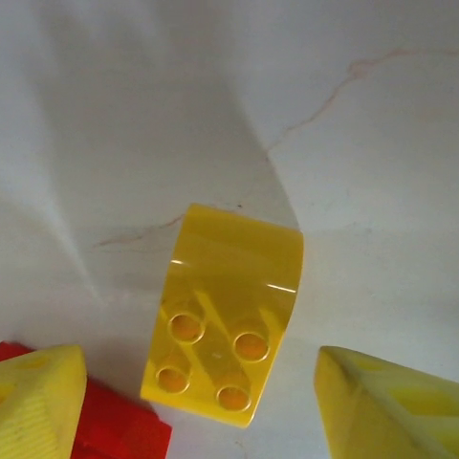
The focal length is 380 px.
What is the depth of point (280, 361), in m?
0.115
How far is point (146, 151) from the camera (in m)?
0.102
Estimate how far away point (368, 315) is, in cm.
10.7
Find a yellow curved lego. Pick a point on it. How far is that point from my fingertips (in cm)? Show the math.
Where the fingertips would meet: at (201, 363), depth ≈ 9.4 cm
Yellow curved lego: at (227, 320), depth ≈ 9.0 cm
Ahead = object depth - fingertip depth = 9.0 - 9.4 = -0.4 cm
Right of the fingertips ≈ 0.6 cm
Down from the fingertips ≈ -1.2 cm
Straight-line distance = √(ahead² + right² + down²) = √((-0.4)² + 0.6² + (-1.2)²) = 1.4 cm
